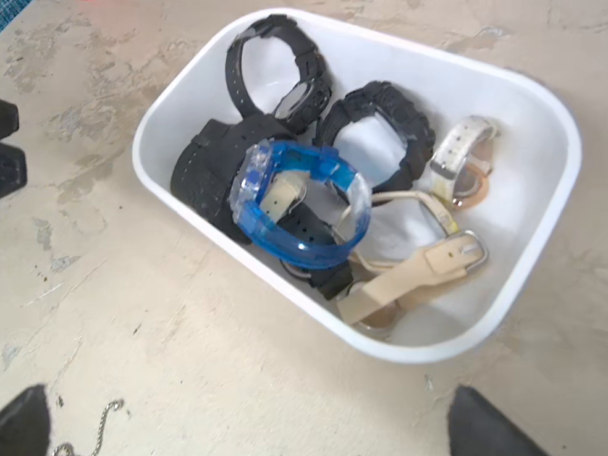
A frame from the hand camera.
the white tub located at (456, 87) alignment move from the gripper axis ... Right by 0.126m and up by 0.021m.
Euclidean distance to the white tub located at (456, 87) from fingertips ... 0.231m.
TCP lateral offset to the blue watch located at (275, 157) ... Right by 0.013m.
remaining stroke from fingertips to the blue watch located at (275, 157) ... 0.162m.
